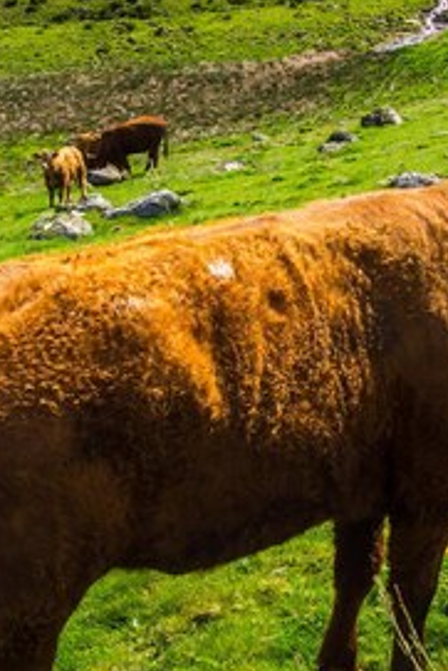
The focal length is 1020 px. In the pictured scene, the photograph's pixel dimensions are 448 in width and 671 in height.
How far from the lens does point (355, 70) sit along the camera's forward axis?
49.3m

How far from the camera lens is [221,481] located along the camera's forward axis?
5.85 metres

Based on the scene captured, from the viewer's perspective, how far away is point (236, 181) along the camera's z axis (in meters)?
27.6

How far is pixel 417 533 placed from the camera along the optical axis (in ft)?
22.3

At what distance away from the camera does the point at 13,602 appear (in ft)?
18.1

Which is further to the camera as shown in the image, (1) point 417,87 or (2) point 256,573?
(1) point 417,87

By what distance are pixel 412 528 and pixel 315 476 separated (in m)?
0.95

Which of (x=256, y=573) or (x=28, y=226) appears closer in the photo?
(x=256, y=573)

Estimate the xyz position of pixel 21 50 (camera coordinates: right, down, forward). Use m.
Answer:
(-13.43, -19.00, 68.90)

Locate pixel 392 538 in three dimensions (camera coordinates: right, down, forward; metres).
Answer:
(1.14, 1.36, 6.90)

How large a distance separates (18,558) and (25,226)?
20999 mm

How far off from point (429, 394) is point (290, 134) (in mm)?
33050

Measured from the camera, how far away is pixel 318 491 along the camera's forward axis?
6.36m

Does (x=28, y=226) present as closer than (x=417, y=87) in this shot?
Yes

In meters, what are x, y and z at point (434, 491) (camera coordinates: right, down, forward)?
(1.38, 1.02, 6.67)

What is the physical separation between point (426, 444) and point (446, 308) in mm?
885

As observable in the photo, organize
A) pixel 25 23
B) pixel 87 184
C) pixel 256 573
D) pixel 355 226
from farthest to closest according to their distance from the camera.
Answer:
pixel 25 23 → pixel 87 184 → pixel 256 573 → pixel 355 226

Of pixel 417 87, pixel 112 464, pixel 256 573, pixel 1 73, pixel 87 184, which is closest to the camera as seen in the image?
pixel 112 464

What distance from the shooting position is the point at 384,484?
6730 mm

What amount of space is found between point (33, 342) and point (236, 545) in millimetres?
1784

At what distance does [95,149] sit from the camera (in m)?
35.7

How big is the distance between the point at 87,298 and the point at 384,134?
27008 mm

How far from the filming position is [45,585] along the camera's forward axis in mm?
5522
